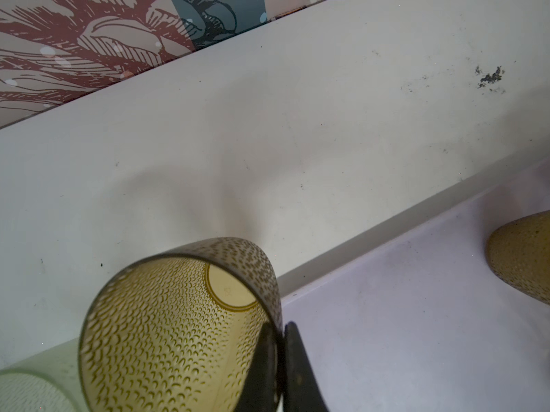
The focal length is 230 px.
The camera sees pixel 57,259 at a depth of 232 millimetres.
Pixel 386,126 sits 224 millimetres from the camera.
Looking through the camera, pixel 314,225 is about 217 millimetres away.
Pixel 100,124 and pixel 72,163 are 47 millimetres apart.
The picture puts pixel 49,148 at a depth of 247 millimetres.
